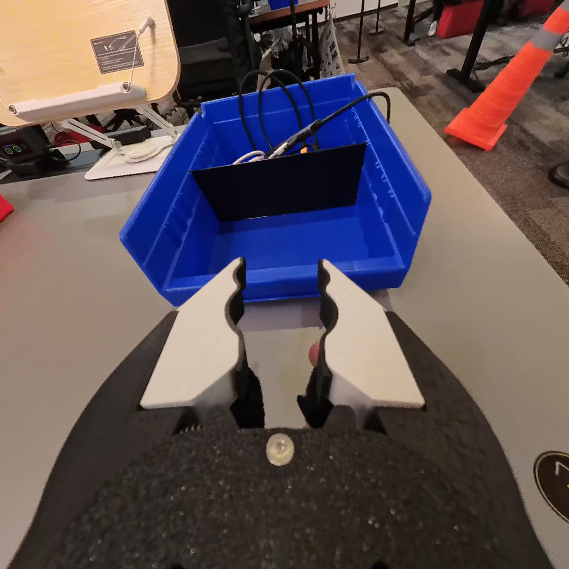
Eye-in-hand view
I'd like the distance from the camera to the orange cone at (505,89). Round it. Roughly 127 cm.
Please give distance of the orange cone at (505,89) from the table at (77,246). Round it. Close to 200 cm.
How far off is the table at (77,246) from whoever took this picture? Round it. 36 cm or so.
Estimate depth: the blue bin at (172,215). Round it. 23 cm.
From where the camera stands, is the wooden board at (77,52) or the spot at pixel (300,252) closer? The spot at pixel (300,252) is the nearer one.
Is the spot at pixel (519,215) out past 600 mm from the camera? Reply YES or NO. YES
